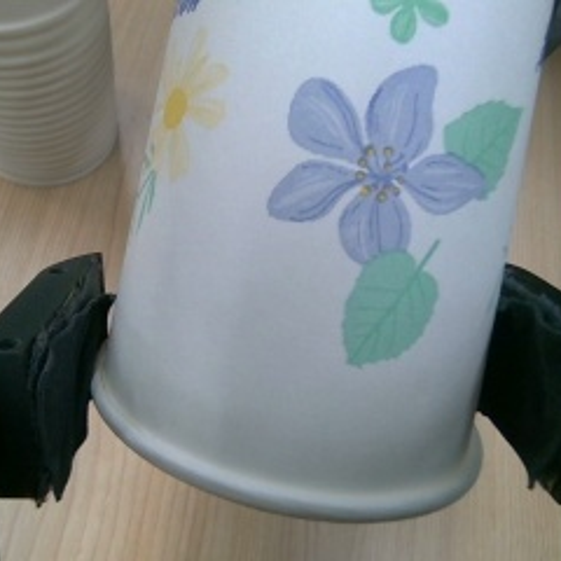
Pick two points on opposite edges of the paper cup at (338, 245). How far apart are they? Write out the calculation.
Actual size ≈ 5.5 cm
Opposite edges: (135, 214), (502, 271)
Apparent size = √((502 - 135)² + (271 - 214)²) = 371 px
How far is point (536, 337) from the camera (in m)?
0.080
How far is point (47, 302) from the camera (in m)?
0.082
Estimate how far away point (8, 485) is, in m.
0.074
